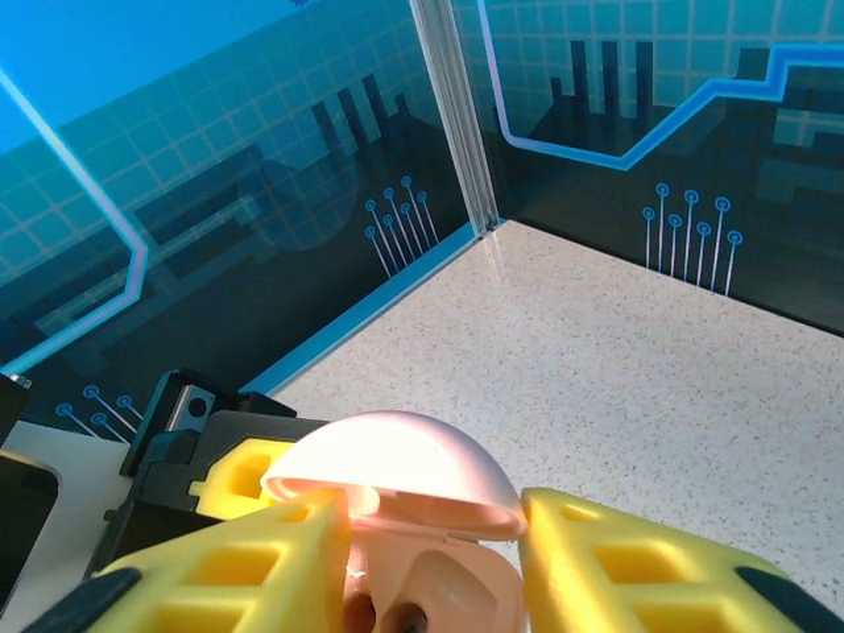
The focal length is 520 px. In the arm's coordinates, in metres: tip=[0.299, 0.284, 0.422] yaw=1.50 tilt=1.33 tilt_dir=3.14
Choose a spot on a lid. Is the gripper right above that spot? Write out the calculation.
Lid: at (412, 474)
Where the gripper would land: (431, 513)
Offset right in the picture ~ 0.001 m
Offset up in the picture ~ 0.000 m
Picture right, in the arm's axes = (cos(yaw), sin(yaw)) = (cos(1.50), sin(1.50)) = (0.071, 0.997)
Picture up, in the arm's axes = (-sin(yaw), cos(yaw)) = (-0.997, 0.071)
Move = offset right * picture right + offset up * picture up = 0.001 * (0.071, 0.997) + 0.000 * (-0.997, 0.071) = (0.000, 0.001) m
Goal = tip + move = (0.299, 0.284) + (0.000, 0.001) = (0.299, 0.285) m
Length of the move = sqrt(0.000**2 + 0.001**2) = 0.001 m
Lined up (within 0.02 m)? 0.001 < 0.02, so yes
